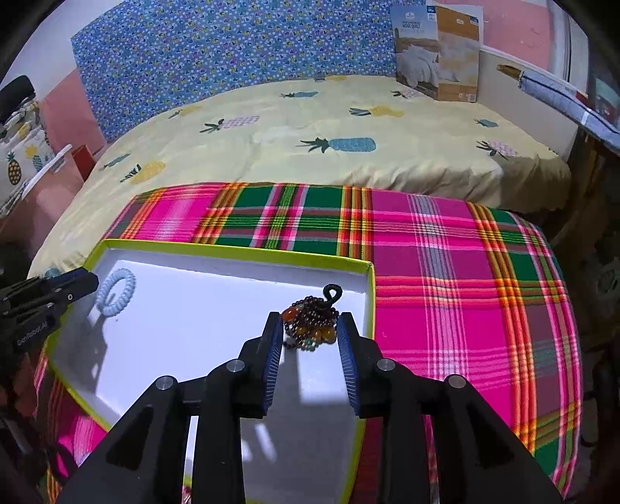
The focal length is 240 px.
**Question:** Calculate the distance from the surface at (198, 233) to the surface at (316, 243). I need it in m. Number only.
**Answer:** 0.122

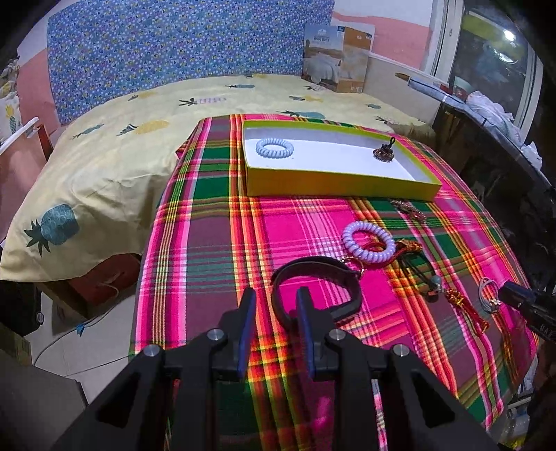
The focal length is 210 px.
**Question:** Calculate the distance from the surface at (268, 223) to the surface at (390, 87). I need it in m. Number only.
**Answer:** 1.560

